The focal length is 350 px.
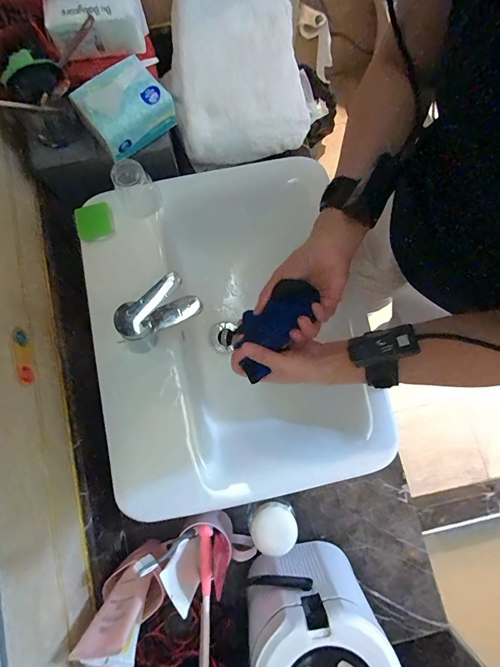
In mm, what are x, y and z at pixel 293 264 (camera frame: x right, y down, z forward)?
(50, -80, 408)

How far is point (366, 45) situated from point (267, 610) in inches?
65.92

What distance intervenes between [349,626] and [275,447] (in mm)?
236

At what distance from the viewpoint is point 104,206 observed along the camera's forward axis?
57.7cm

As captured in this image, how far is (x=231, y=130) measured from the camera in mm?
642

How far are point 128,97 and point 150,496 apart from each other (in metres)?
0.583

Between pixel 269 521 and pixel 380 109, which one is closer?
pixel 380 109

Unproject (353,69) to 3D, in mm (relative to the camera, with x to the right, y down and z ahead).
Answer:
(390, -996, 1336)

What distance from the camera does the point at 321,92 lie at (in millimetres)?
1198

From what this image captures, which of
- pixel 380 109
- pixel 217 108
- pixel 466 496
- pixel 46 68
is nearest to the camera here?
pixel 380 109

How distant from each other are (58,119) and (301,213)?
0.421 metres

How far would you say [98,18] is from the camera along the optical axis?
1.614 feet

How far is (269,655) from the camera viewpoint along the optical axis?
15.42 inches

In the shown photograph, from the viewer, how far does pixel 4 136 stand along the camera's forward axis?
20.54 inches

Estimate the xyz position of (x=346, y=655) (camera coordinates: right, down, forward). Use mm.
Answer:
(108, 359, 395)

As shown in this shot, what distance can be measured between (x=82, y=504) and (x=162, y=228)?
0.448 m

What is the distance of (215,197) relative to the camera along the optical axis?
0.613 metres

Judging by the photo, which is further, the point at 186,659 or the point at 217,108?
the point at 217,108

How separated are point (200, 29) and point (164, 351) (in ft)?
1.770

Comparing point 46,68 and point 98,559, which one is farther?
point 98,559

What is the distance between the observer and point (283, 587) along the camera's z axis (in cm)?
47.0

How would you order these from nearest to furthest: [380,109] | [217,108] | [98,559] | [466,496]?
1. [380,109]
2. [98,559]
3. [217,108]
4. [466,496]

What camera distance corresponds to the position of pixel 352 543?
60.5 cm
